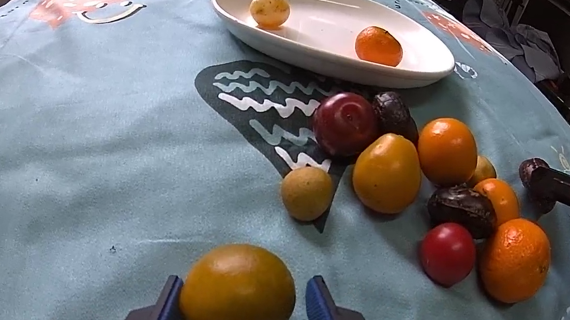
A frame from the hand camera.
The white oval plate near (317,38) lies at a distance from the small yellow fruit near (305,187) of about 8.3 inches.
The estimated width of the small yellow fruit near (305,187) is 1.0 inches.
Comparing the white oval plate near (317,38) and the small yellow fruit near (305,187), the more distant object is the white oval plate.
